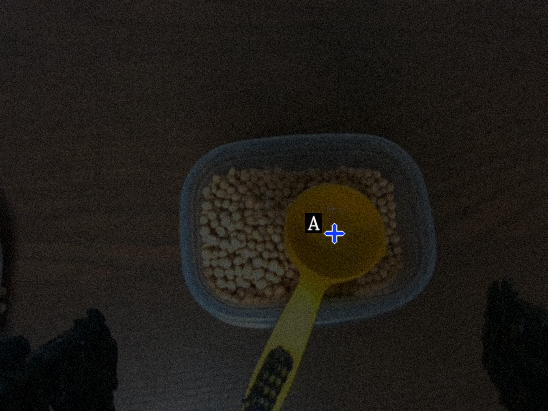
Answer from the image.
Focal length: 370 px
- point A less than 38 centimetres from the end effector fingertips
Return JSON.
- {"result": true}
